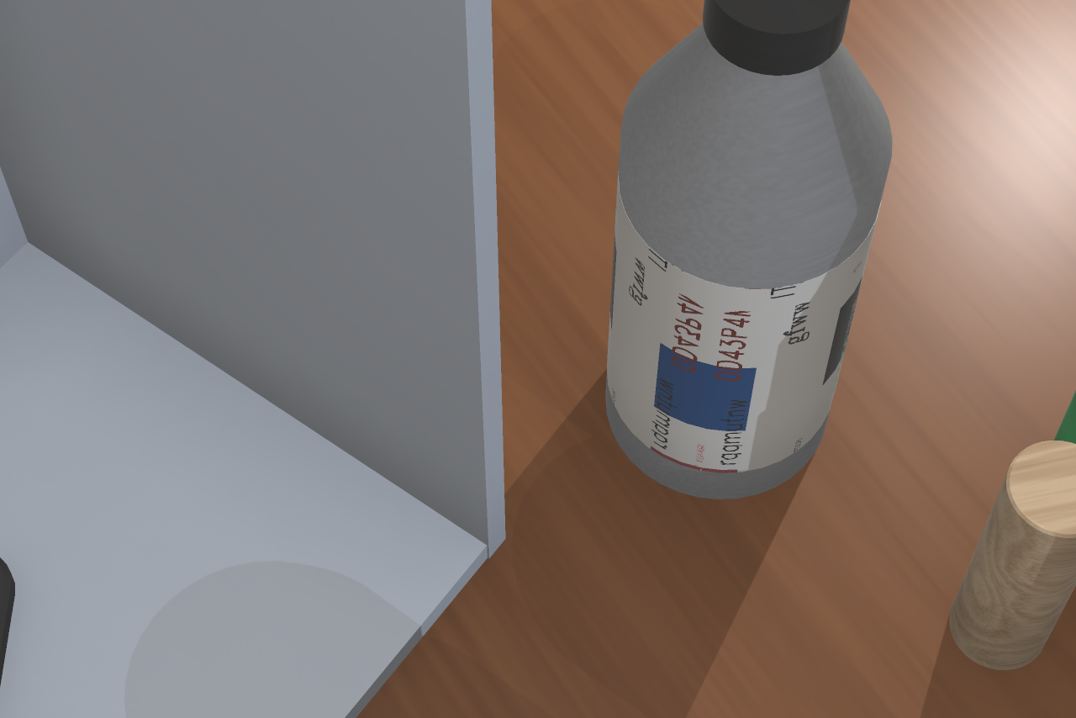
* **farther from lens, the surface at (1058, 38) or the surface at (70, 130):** the surface at (1058, 38)
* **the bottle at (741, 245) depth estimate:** 445 mm
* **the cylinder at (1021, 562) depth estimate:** 470 mm
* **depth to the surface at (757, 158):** 434 mm
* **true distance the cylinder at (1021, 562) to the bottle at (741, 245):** 102 mm
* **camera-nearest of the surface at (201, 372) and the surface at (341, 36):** the surface at (341, 36)
